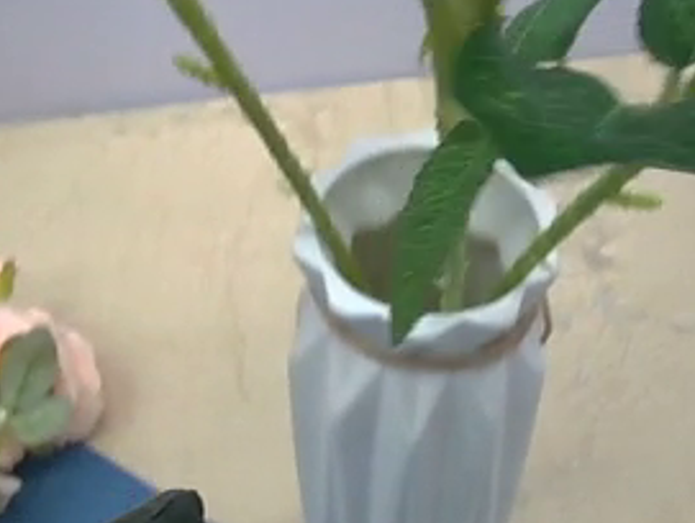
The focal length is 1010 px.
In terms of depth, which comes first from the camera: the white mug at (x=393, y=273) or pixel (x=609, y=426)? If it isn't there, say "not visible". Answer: not visible
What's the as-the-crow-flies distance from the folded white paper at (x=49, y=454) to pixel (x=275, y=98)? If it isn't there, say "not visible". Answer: not visible
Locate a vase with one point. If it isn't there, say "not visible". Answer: (x=409, y=439)
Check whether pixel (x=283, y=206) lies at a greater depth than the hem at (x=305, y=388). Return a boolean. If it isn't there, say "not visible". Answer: not visible
